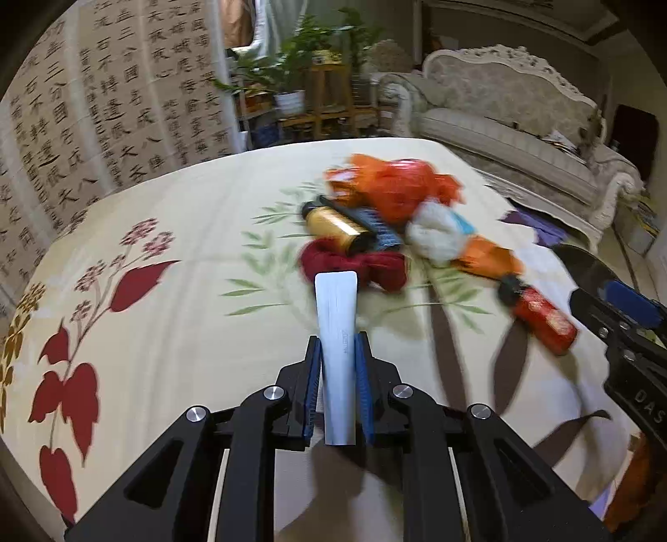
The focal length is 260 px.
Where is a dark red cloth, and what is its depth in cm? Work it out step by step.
Location: (320, 257)
Opposite edges: (299, 257), (405, 270)
Apparent size = √((405 - 299)² + (270 - 257)²) = 107 px
Real size ≈ 6.6 cm
Depth = focal length × real size / apparent size = 260 × 6.6 / 107 = 16.0 cm
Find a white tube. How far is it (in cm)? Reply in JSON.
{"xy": [334, 288], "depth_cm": 13.8}
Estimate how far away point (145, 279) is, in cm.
18.8
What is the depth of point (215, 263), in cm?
19.5
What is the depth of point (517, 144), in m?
1.062
